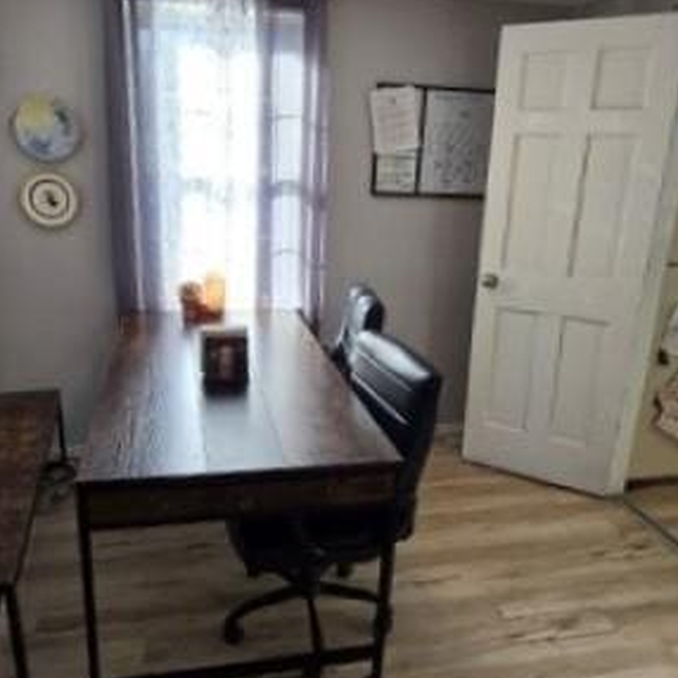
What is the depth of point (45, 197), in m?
2.867
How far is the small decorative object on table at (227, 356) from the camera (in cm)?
206.2
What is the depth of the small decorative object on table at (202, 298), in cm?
281.4
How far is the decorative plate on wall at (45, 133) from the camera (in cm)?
277.1
